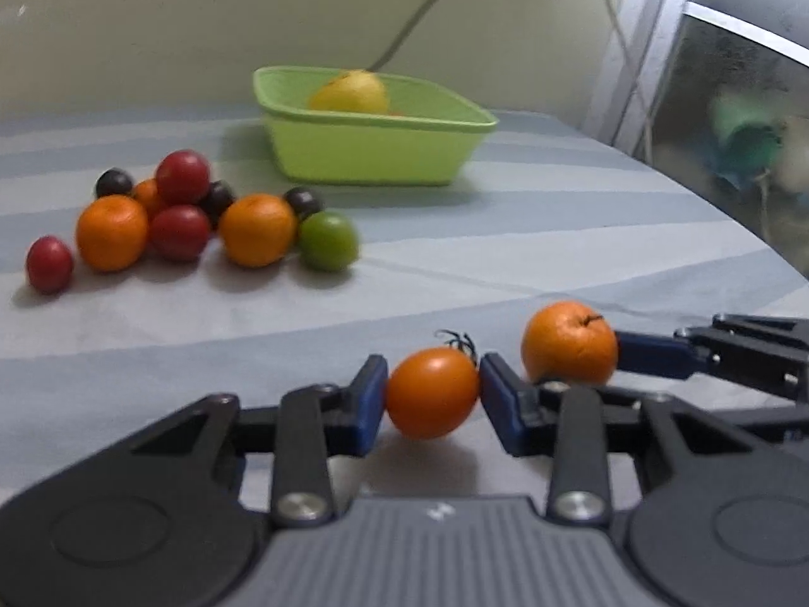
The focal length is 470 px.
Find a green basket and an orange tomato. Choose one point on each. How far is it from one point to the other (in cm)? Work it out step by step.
Green basket: at (424, 146), depth ~ 30.9 cm
Orange tomato: at (434, 388), depth ~ 13.7 cm
Gap in the image plane ~ 11.4 cm
Depth gap = 30.9 - 13.7 = 17.2 cm
Total distance = sqrt(gap in the image plane**2 + depth gap**2) = sqrt(11.4**2 + 17.2**2) = 20.6 cm
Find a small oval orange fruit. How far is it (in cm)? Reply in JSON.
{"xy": [112, 228], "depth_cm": 17.6}
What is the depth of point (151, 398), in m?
0.14
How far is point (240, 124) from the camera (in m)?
0.40
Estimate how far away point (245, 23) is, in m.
0.42
